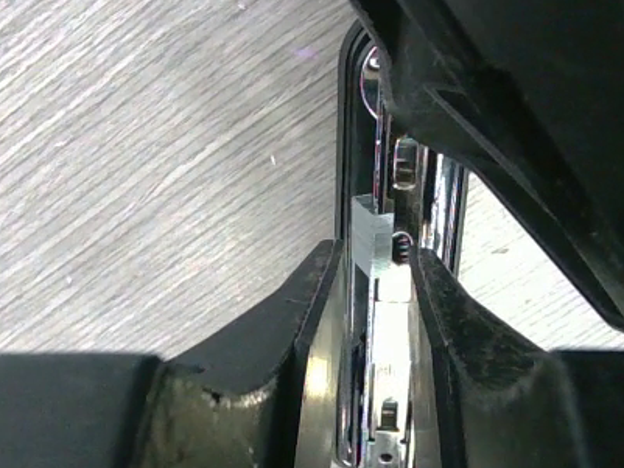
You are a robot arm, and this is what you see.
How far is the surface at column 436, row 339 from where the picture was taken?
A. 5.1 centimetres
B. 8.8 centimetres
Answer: B
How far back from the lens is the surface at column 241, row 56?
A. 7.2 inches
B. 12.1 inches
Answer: A
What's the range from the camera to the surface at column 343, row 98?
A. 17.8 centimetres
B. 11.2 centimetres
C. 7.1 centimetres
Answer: A
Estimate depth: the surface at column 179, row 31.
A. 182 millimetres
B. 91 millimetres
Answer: A
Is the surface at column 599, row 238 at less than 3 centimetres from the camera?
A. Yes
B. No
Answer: B
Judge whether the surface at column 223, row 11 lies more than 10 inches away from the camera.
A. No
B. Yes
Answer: A
